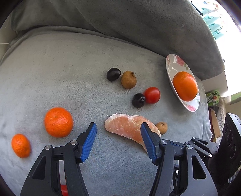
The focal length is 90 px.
<question>Do you think the orange located at (185, 85) or the floral plate located at (172, 64) is closer to the camera?</question>
<answer>the orange</answer>
<question>Tell me how far it is between the red tomato located at (151, 95) and the peeled pomelo segment located at (128, 126). In centimeters, please. Roughly is fine.</question>
<answer>About 7 cm.</answer>
<question>Tell me the distance between the camera and the surface at (107, 151). In centimeters, please. Roughly is fine.</question>
<answer>Around 12 cm.</answer>
<question>Which one is closer to the lens, the red tomato located at (151, 95) or the peeled pomelo segment located at (128, 126), in this image?</question>
<answer>The peeled pomelo segment is the nearer one.</answer>
<question>Which sits closer to the camera, the grey back cushion located at (135, 22) or the surface at (45, 133), in this frame?</question>
<answer>The surface at (45, 133) is closer to the camera.</answer>
<question>The surface at (66, 64) or the surface at (160, 63), which one's closer?</question>
<answer>The surface at (66, 64) is closest.</answer>
<question>I'd like the distance from the camera to the surface at (94, 118). In centimeters, please. Roughly is fine.</question>
<answer>Close to 13 cm.</answer>
<question>Tell me the distance between the camera and the surface at (77, 33). In centimeters, please. Roughly is fine.</question>
<answer>16 cm, roughly.</answer>
